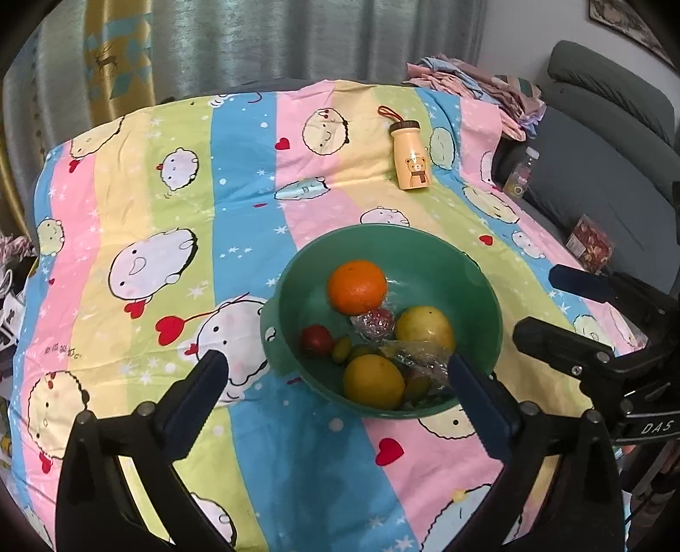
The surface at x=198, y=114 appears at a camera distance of 358 mm.
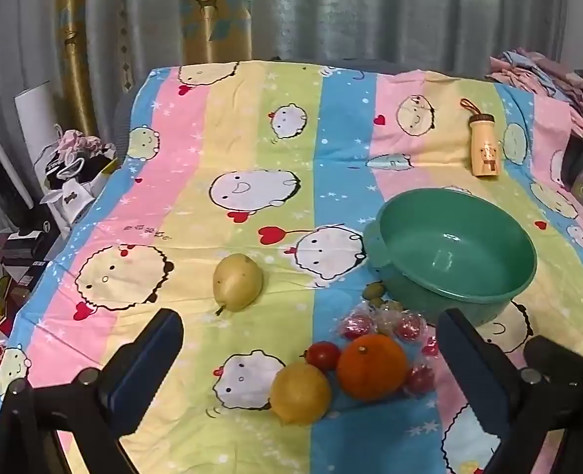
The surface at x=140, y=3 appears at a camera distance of 695 mm.
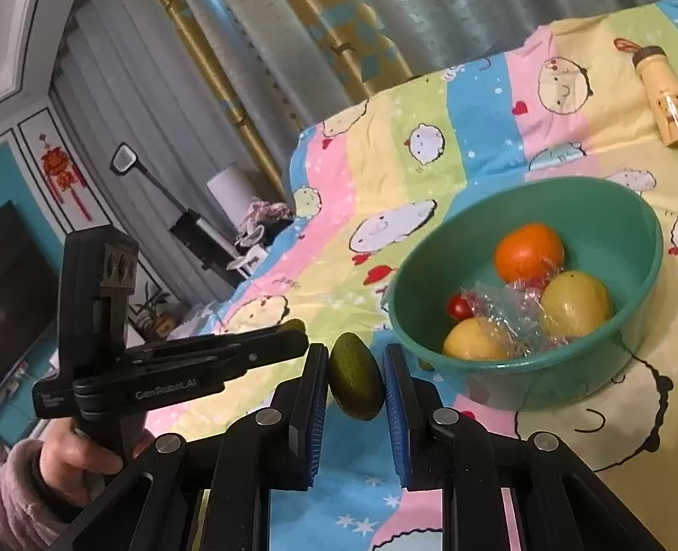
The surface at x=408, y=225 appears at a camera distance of 519 mm.
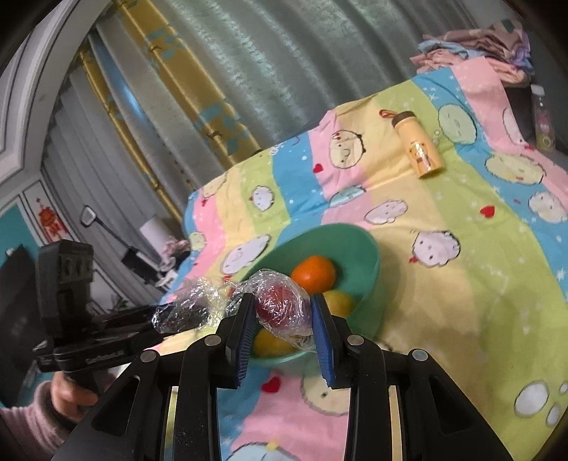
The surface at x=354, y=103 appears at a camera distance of 430 mm.
